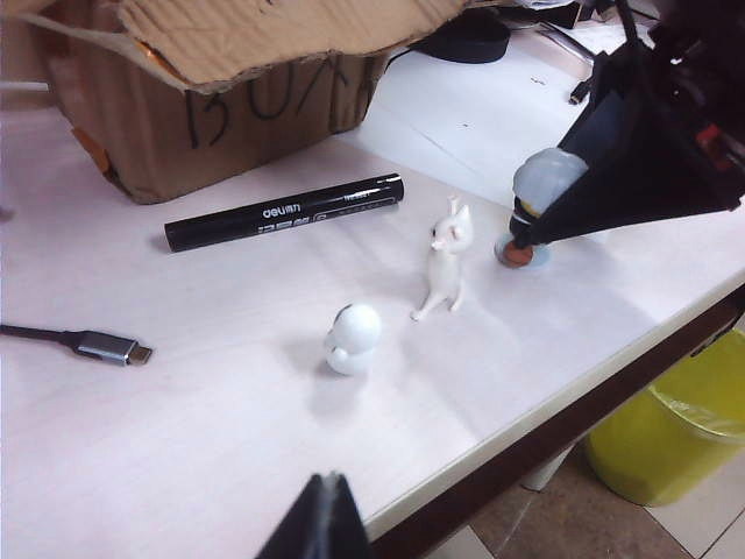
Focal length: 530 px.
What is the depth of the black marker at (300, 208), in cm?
30.3
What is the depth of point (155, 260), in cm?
27.5
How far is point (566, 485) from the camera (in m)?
0.926
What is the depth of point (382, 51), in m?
0.250
